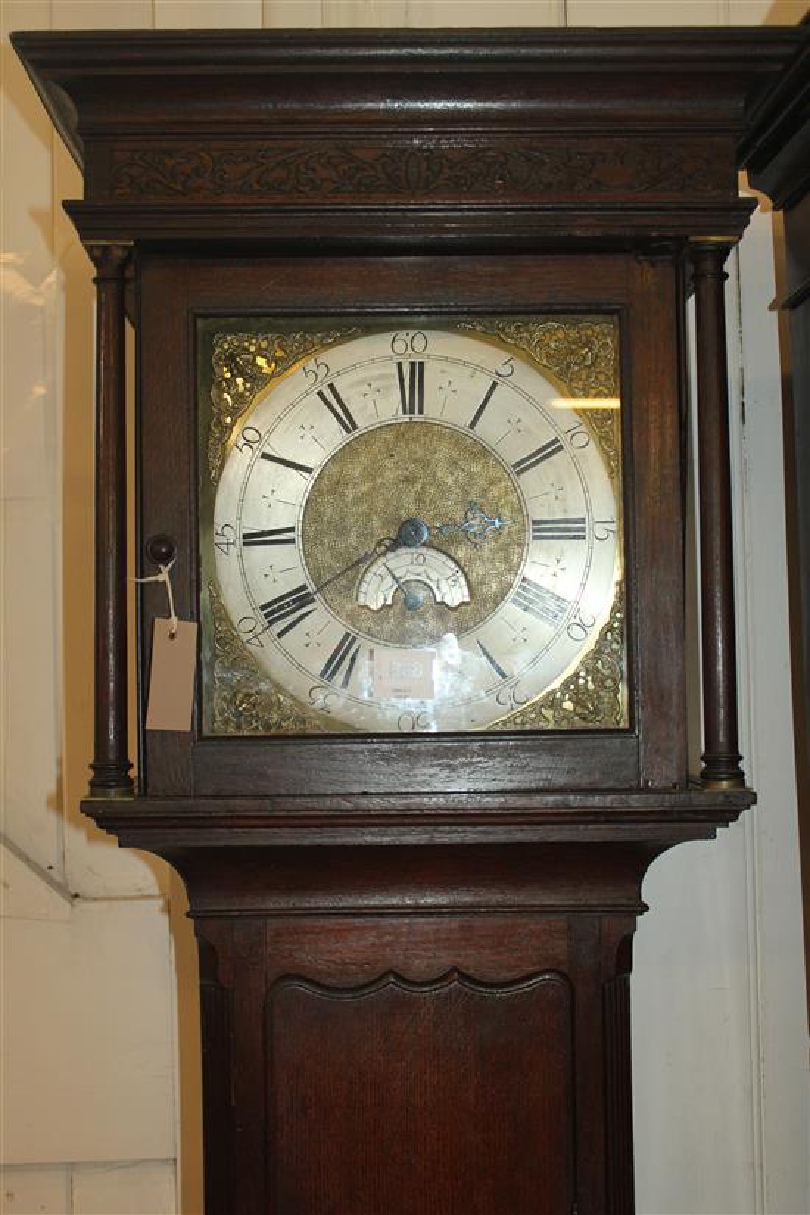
Query: In the real world, how wide is the brass dial near (414, 532)? (Unit: meters) Tell me briefly.
Result: The brass dial near (414, 532) is approximately 0.29 metres in width.
Query: Measure the paper auction tag near (171, 676) to the turned hood column near (109, 526), straight line. (Unit: meters) Answer in a sentence.
Result: A straight line from the paper auction tag near (171, 676) to the turned hood column near (109, 526) would be 0.11 metres long.
Query: Does the paper auction tag have a width larger than 0.06 metres?
Result: no
Query: the carved frieze panel vs the paper auction tag, which is bigger irl
Answer in a sentence.
Result: Regardless of how they appear in the image, the bigger of the carved frieze panel and the paper auction tag is the carved frieze panel.
Query: So how long's the turned hood column near (109, 526)? (Unit: meters) Answer in a sentence.
Result: From one end to the other, the turned hood column near (109, 526) is roughly 0.38 metres.
